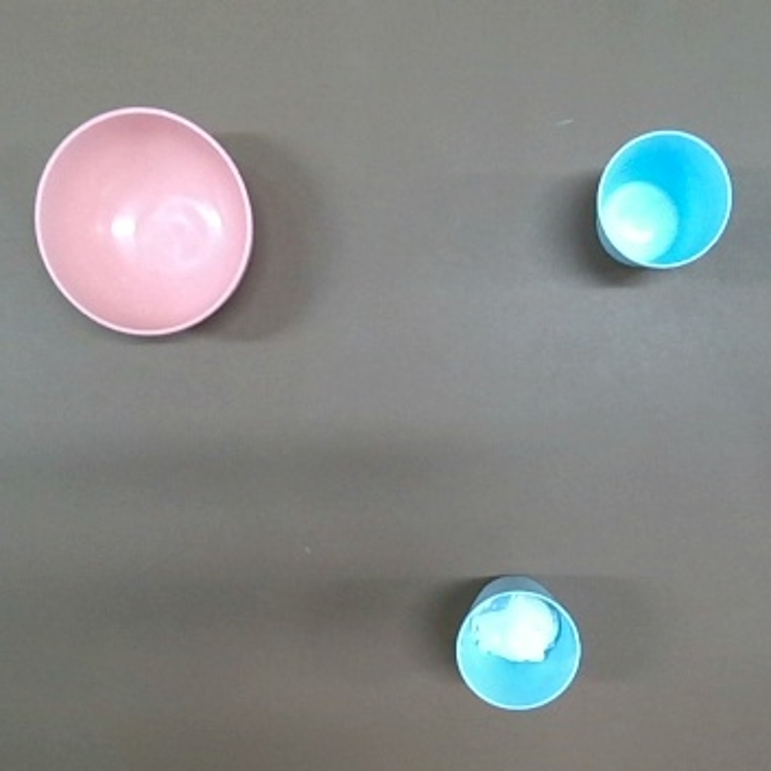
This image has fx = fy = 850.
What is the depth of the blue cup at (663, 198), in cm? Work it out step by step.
Actual span ~ 8.2 cm
Opposite edges: (663, 132), (663, 267)
Span in the image = 267 - 132 = 135 px
Depth = focal length * actual span / span in the image = 850 * 8.2 / 135 = 51.6 cm
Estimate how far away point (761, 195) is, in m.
0.558
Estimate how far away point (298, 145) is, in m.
0.558
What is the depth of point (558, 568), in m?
0.598
